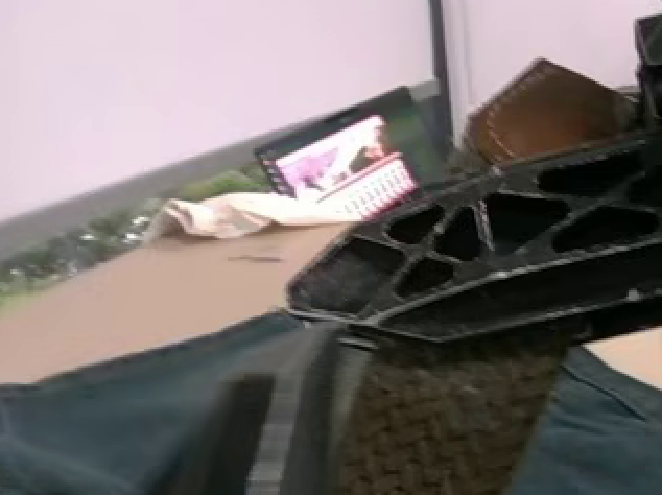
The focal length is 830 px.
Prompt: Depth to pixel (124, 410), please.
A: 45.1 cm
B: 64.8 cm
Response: A

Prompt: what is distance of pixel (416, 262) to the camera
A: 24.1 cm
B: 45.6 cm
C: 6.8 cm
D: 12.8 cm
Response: D

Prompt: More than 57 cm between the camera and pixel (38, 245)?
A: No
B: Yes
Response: B

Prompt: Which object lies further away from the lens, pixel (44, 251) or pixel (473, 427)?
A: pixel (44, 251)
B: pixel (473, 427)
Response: A

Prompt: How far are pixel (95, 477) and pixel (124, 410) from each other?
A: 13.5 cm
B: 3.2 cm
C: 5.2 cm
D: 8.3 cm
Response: D

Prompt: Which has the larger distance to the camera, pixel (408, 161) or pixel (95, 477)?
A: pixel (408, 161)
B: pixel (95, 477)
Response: A

